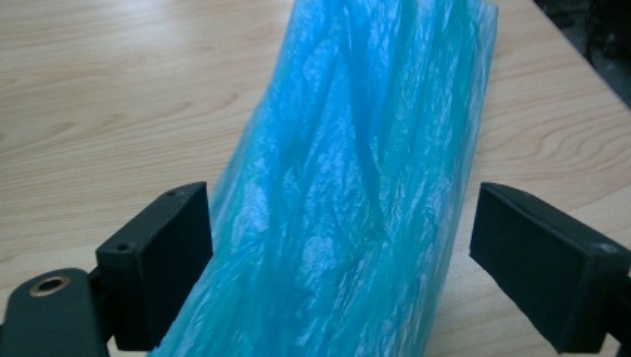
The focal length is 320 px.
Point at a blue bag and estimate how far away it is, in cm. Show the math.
Position in the image: (335, 203)
Opposite edges: (234, 155), (459, 216)
Span in pixels = √((459 - 234)² + (216 - 155)²) = 233 px
Real span ≈ 12.1 cm
Depth = focal length × real span / span in pixels = 320 × 12.1 / 233 = 16.6 cm
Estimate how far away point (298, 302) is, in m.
0.13
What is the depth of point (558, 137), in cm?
16.8
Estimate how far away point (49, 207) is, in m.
0.18
